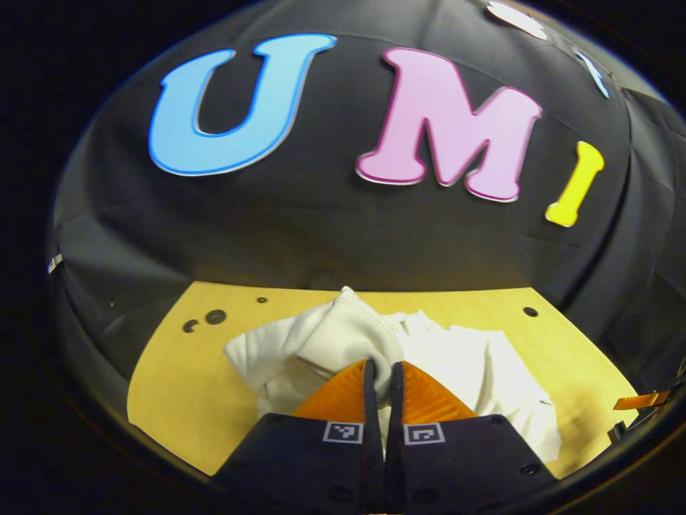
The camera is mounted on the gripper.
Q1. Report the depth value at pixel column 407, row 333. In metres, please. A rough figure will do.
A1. 0.43

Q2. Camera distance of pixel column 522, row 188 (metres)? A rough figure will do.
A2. 0.34

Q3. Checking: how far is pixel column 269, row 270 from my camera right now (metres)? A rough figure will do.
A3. 0.53

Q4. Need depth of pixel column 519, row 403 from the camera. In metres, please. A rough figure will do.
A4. 0.21

